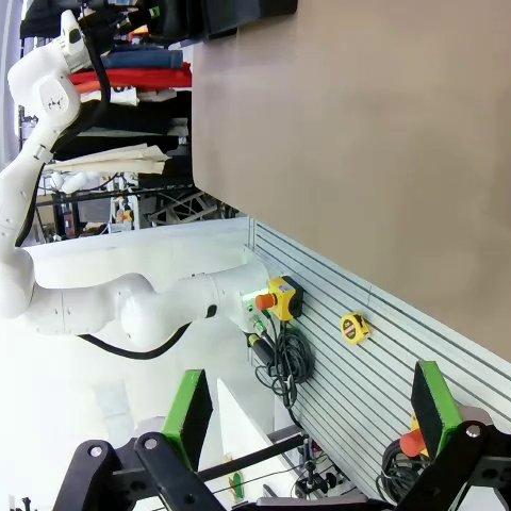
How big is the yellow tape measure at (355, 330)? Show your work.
Real size ~ 6.0 cm
Edges: (346, 314), (361, 341)
Size in the image = sqrt((361 - 346)**2 + (341 - 314)**2) = 31 px
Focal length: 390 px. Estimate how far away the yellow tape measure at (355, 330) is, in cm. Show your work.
Distance from the camera = focal length * real size / size in the image = 390 * 6.0 / 31 = 75.5 cm
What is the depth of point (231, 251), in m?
2.203
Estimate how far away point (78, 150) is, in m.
1.566
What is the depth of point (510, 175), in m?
0.302
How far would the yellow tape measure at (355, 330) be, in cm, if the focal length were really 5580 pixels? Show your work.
Distance from the camera = focal length * real size / size in the image = 5580 * 6.0 / 31 = 1080.0 cm
